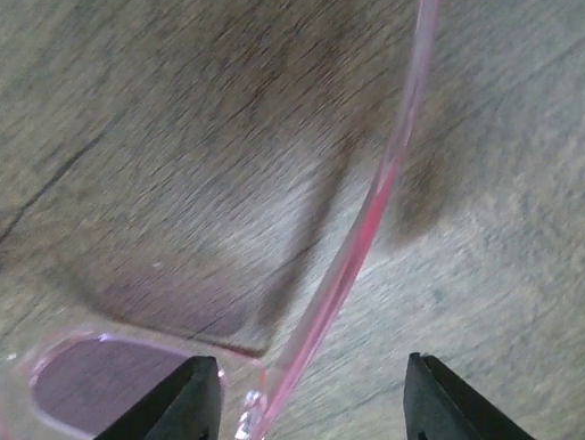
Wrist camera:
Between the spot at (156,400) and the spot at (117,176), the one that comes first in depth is the spot at (156,400).
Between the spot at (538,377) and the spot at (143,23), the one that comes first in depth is the spot at (143,23).
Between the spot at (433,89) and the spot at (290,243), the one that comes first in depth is the spot at (433,89).
